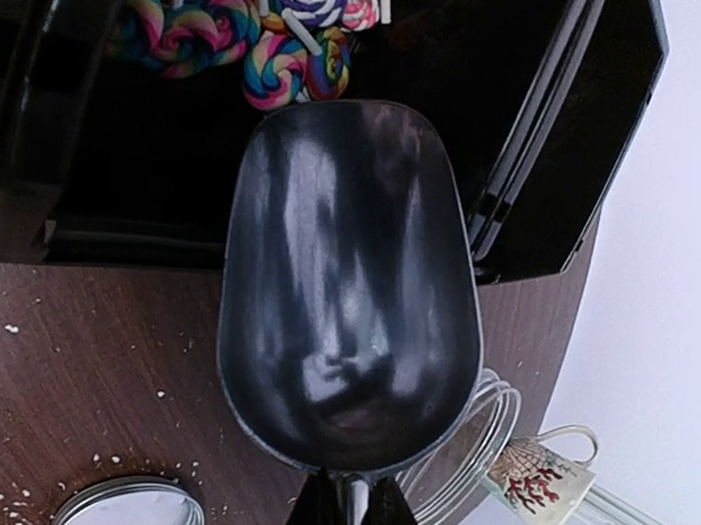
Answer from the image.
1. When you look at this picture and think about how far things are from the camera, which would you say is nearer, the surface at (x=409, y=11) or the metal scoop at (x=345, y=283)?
the metal scoop at (x=345, y=283)
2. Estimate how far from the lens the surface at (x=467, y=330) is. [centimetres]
~9.7 centimetres
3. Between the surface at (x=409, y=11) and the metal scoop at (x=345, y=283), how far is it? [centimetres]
~10.2 centimetres
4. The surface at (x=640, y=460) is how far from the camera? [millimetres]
~556 millimetres
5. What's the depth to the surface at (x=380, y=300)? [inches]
~4.0 inches
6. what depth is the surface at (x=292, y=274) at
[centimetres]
~10.2 centimetres
